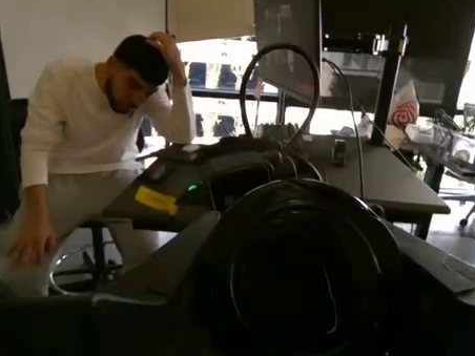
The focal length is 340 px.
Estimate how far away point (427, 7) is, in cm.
287.3
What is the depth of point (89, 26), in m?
2.140
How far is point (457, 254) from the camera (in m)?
2.428
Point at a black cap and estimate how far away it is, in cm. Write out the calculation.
Position in the image: (138, 55)
Endpoints: (122, 41), (167, 75)
Size in the image = sqrt((167 - 122)**2 + (75 - 41)**2) = 56 px
Physical size ~ 15.9 cm
Distance = focal length * physical size / size in the image = 340 * 15.9 / 56 = 96.5 cm
